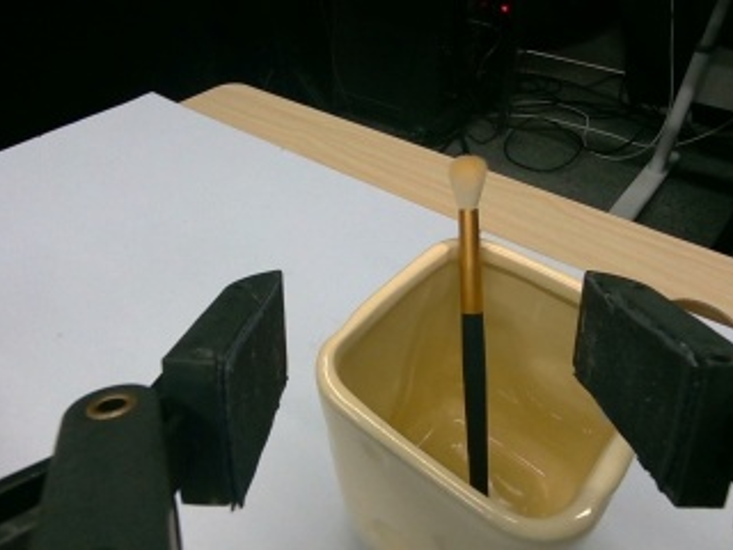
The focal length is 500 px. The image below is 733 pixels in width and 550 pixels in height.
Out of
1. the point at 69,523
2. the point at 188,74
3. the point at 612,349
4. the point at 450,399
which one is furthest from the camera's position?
the point at 188,74

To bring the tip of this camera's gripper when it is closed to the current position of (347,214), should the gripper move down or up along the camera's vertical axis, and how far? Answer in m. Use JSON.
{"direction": "up", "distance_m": 0.051}

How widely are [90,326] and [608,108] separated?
197.5 cm

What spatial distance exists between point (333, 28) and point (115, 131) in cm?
117.1

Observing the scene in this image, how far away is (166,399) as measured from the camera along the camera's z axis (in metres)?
0.069

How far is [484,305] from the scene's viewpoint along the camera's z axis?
185 millimetres

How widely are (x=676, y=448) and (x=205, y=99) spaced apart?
593 mm

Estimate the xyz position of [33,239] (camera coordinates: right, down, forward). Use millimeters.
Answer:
(-237, -25, 364)

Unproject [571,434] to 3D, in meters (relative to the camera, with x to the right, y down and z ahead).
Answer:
(0.083, 0.064, 0.196)

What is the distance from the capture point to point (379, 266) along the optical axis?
327 mm

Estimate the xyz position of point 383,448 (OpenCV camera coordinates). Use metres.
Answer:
(0.004, 0.042, 0.121)

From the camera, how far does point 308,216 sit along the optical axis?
1.212 feet

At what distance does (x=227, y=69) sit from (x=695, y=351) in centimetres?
169.2

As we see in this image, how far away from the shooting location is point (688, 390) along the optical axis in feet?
0.215

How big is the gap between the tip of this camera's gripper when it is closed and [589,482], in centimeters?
5.5

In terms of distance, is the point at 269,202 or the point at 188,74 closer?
the point at 269,202

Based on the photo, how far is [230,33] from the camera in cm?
147.9

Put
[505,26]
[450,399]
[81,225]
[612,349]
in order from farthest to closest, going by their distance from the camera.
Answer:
1. [505,26]
2. [81,225]
3. [450,399]
4. [612,349]

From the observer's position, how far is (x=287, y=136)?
1.650 feet

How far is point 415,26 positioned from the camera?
1414 millimetres

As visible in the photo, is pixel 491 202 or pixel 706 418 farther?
pixel 491 202

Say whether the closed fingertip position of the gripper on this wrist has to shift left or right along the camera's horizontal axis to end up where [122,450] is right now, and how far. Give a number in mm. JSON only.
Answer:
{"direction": "left", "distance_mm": 41}

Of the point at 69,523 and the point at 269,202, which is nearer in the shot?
the point at 69,523

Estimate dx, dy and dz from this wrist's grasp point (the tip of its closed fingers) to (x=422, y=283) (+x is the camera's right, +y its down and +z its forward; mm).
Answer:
(5, -4, 55)

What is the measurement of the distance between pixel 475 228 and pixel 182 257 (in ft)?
0.787

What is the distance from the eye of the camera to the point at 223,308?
0.274ft

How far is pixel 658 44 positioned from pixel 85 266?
1.777 metres
